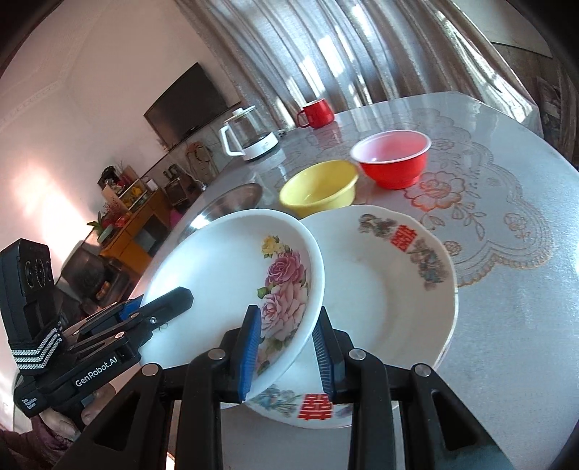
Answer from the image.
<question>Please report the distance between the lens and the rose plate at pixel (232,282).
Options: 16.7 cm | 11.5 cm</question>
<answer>16.7 cm</answer>
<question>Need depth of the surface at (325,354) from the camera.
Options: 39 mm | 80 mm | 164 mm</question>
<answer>80 mm</answer>
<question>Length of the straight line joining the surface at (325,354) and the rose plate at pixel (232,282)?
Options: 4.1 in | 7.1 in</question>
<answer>4.1 in</answer>
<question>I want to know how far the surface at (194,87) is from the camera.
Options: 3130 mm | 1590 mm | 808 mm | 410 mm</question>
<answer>1590 mm</answer>
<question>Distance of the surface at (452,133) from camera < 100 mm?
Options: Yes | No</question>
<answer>No</answer>
